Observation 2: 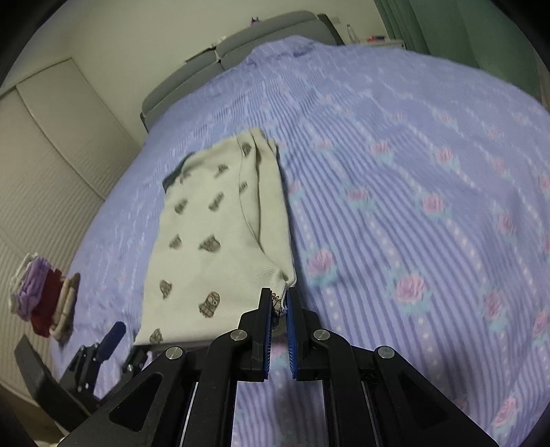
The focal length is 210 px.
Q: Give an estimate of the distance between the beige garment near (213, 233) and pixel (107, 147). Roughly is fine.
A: 232 cm or so.
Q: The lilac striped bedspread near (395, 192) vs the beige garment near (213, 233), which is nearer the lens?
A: Going with the lilac striped bedspread.
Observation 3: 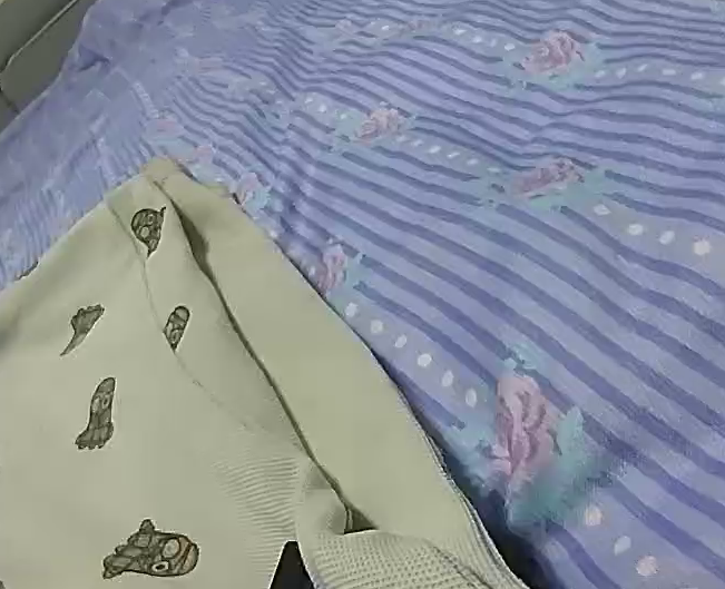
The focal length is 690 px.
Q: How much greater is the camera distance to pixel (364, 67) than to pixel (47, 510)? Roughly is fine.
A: Pixel (364, 67) is 10 cm farther back.
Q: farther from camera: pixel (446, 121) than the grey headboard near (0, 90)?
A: Nope.
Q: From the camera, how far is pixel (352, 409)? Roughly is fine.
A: It's about 13 cm away.
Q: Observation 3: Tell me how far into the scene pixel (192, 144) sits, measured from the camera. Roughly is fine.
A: Its depth is about 35 cm.
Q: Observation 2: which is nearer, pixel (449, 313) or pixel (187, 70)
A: Pixel (449, 313) is the nearer one.
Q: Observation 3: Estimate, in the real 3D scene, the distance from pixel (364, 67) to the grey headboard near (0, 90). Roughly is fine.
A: Approximately 168 cm.
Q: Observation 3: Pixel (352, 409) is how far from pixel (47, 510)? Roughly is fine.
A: It's about 10 cm.
